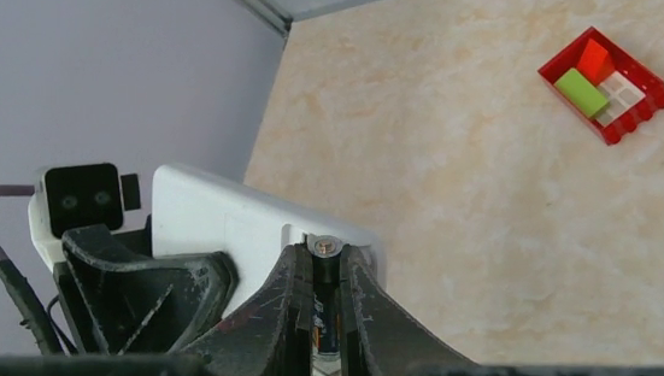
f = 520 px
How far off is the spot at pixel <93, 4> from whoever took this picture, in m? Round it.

0.68 meters.

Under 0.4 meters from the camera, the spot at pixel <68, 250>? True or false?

True.

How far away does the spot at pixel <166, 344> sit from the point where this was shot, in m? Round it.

0.21 meters.

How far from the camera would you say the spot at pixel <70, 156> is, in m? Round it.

0.66 meters.

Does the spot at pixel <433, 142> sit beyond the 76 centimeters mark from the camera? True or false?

False.

